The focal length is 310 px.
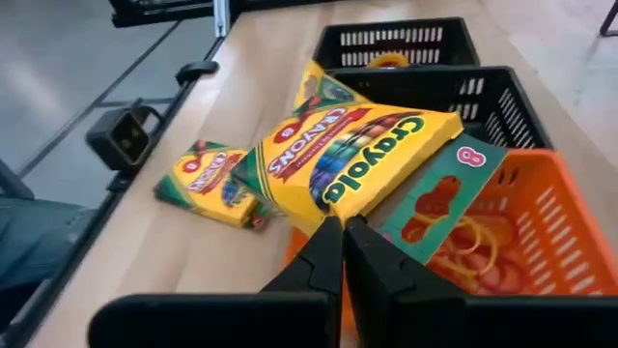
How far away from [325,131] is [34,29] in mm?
4880

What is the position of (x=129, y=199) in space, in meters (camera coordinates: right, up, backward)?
(-0.173, -0.022, -0.298)

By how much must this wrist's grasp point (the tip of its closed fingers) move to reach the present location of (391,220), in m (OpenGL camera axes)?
(0.018, 0.003, 0.000)

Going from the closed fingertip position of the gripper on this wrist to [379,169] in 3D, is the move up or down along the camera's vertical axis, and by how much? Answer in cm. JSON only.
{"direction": "up", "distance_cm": 2.1}

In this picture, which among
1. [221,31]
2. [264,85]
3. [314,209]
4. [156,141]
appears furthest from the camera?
[221,31]

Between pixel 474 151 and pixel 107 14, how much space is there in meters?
4.594

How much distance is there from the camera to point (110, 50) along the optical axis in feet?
9.427

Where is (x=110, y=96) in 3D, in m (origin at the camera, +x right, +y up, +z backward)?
(-1.468, 0.586, -2.279)

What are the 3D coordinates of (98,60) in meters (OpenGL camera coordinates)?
(-1.890, 1.028, -2.757)

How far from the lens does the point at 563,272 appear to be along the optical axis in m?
0.164

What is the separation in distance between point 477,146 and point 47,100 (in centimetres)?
309.3

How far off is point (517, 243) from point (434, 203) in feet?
0.450

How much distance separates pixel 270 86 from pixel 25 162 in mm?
2146

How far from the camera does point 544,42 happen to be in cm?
38.4

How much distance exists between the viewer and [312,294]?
0.036m

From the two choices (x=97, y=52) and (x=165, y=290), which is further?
(x=97, y=52)

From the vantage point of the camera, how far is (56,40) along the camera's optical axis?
3.283 metres

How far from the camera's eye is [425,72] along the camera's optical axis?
0.276 m

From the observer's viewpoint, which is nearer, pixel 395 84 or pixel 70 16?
pixel 395 84

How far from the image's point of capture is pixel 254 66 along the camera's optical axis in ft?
1.483

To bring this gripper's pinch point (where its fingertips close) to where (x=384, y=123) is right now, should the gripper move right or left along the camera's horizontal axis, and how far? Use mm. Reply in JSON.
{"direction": "right", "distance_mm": 21}

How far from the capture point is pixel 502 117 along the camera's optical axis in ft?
0.848

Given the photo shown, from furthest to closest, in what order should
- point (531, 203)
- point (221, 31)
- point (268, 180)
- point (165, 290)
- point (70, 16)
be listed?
point (70, 16) > point (221, 31) > point (165, 290) > point (531, 203) > point (268, 180)

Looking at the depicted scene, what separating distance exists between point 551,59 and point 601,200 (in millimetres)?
210

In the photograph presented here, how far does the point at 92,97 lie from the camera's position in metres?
2.301

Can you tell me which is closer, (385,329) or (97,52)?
(385,329)

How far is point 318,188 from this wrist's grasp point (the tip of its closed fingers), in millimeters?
22
